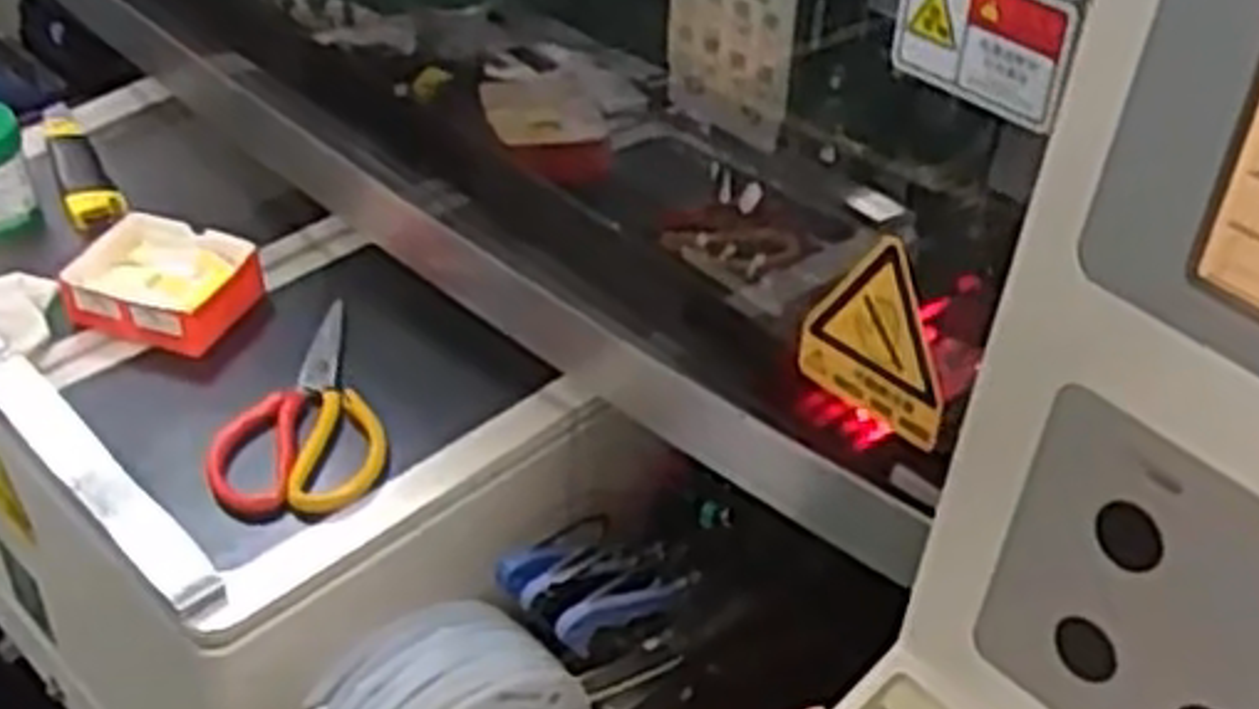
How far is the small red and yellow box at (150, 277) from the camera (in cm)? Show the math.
Opposite edges: (72, 261), (255, 310)
Physical size ≈ 12.4 cm
Size in pixels = √((255 − 72)² + (310 − 261)²) = 189 px
Focal length ≈ 1510 px
Distance from the camera = focal length × physical size / size in pixels = 1510 × 12.4 / 189 = 99.1 cm
